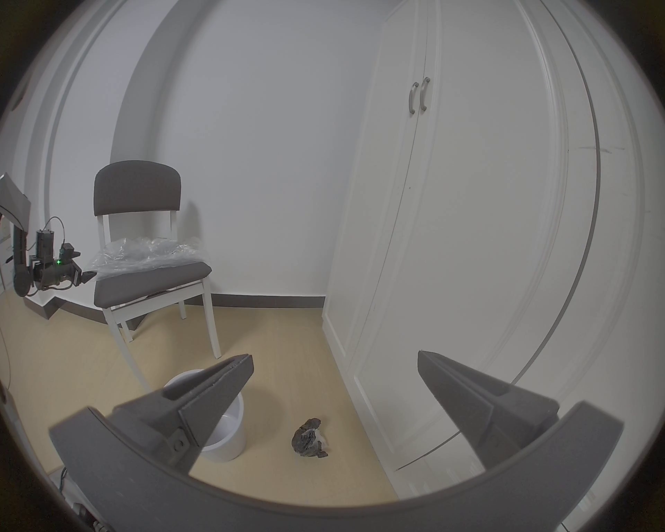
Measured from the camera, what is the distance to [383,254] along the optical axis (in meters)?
0.498

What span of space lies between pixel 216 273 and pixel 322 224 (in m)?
0.679

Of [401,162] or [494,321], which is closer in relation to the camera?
[494,321]

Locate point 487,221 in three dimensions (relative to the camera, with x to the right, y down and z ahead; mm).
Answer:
(252, -73, 230)

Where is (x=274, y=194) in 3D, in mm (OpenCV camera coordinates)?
(-299, -375, 865)

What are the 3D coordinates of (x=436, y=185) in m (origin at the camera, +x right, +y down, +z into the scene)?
(0.221, -0.172, 0.326)

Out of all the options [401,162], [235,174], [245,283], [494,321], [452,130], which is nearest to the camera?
[494,321]

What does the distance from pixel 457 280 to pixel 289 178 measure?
34.24 inches

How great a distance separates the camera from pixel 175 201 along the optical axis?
60.3 centimetres

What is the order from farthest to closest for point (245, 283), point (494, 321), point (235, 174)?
point (245, 283) > point (235, 174) > point (494, 321)

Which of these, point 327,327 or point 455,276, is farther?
point 327,327

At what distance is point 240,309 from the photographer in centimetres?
102.9

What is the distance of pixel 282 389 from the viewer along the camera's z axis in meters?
0.621

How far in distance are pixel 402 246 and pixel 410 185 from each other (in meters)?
0.155

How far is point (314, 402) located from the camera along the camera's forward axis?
0.599 m

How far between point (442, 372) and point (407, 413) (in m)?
0.431

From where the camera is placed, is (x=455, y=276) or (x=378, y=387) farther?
(x=378, y=387)

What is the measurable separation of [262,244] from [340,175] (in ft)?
1.902

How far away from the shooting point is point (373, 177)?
1.867 feet

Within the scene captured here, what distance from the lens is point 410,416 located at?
0.328m

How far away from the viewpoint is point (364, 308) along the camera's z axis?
0.578 m

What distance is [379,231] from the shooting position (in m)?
0.526

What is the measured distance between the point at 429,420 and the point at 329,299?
2.235ft
